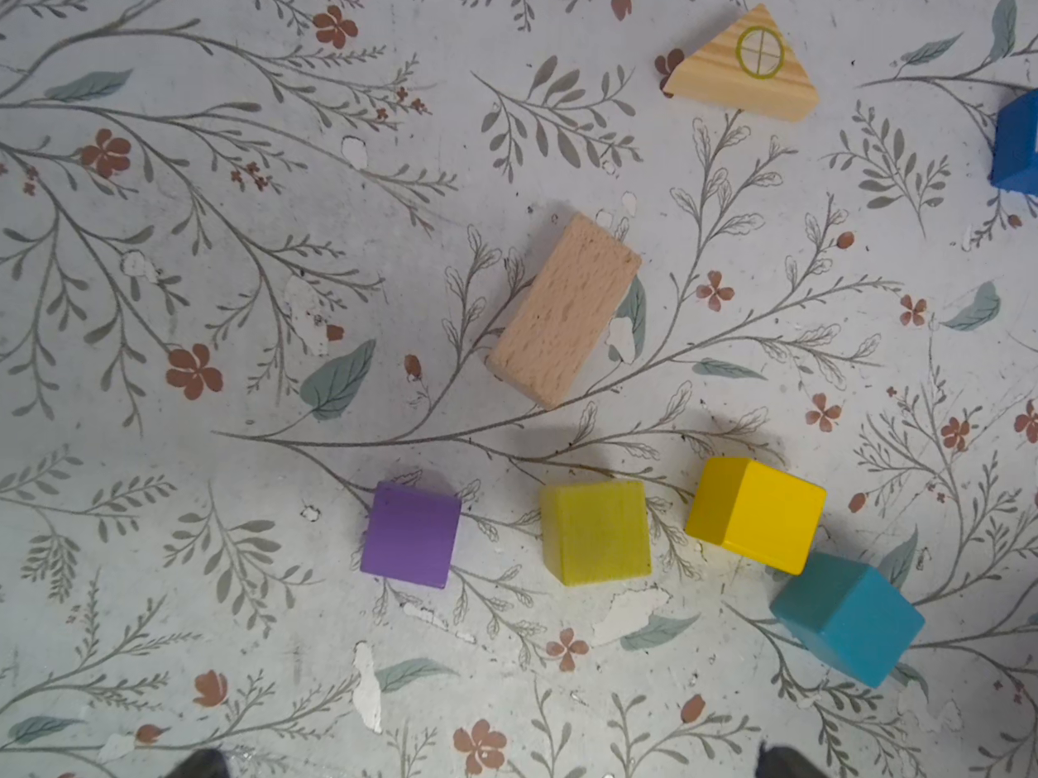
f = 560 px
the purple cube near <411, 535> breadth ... 1.2 inches
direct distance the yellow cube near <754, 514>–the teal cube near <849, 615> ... 1.9 inches
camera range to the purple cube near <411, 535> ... 7.5 inches
